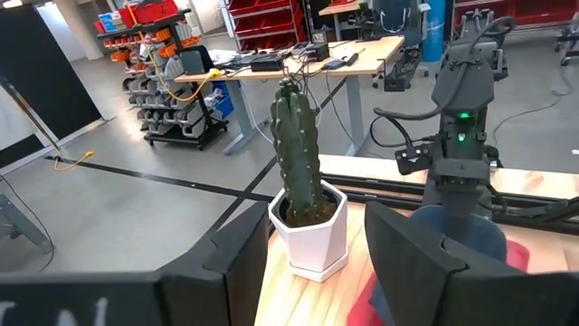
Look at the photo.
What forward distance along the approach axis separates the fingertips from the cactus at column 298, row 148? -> ~303 millimeters
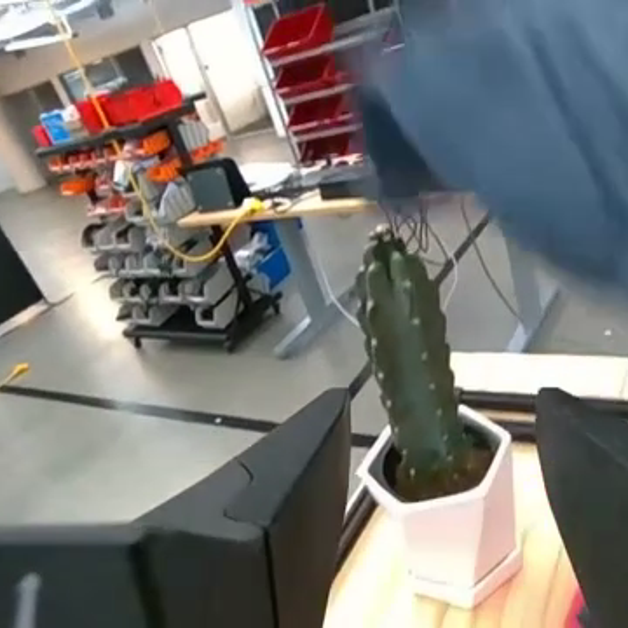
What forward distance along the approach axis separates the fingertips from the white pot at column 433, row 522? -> ~298 millimeters
